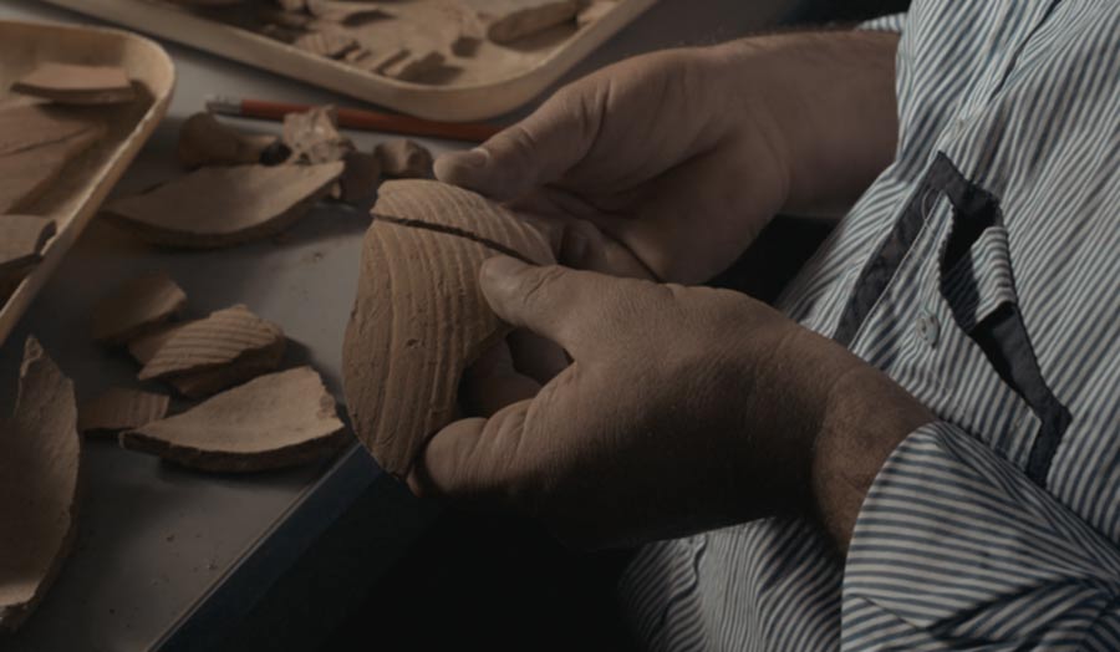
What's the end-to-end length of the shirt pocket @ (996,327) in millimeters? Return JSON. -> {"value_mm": 122}
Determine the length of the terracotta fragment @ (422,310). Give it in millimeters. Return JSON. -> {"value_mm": 106}
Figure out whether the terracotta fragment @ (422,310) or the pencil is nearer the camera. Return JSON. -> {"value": "terracotta fragment"}
